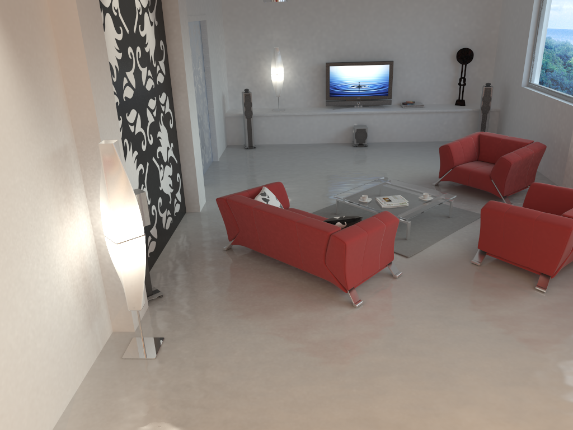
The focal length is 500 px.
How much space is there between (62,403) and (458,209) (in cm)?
527

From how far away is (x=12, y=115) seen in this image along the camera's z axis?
117 inches

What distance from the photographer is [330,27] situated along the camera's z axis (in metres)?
9.98

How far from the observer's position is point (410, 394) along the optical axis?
360cm

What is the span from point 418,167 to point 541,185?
3059 mm

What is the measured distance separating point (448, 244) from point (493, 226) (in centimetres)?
74

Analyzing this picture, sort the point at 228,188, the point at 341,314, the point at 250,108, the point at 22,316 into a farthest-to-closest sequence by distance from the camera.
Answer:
the point at 250,108 → the point at 228,188 → the point at 341,314 → the point at 22,316

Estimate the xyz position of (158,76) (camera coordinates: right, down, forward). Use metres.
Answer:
(-1.50, -1.61, 5.79)

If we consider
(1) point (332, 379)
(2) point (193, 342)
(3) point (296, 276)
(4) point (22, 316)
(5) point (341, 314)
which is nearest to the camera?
(4) point (22, 316)

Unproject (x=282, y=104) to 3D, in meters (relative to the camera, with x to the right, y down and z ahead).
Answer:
(-0.09, -2.36, 10.63)

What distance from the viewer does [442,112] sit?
9.94 metres

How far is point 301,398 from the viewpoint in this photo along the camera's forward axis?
359 centimetres

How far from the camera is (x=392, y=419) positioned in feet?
11.1

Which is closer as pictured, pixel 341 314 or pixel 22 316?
pixel 22 316

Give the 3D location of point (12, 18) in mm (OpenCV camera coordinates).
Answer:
(-1650, -1185, 2990)

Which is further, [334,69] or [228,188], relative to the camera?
[334,69]

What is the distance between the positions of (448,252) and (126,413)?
3.78m

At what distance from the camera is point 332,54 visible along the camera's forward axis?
401 inches

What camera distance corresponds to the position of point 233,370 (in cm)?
390

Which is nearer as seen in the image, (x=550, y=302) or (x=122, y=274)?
(x=122, y=274)

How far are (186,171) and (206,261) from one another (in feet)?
5.53

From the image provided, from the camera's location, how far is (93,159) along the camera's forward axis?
3806mm

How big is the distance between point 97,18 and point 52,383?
265 centimetres
